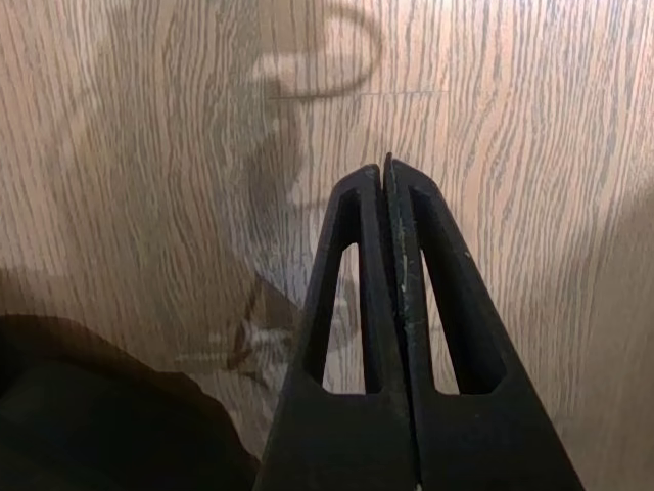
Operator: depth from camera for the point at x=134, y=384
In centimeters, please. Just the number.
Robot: 53.9
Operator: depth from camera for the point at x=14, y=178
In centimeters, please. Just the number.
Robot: 48.0
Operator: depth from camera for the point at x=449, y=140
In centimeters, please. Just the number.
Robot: 46.2
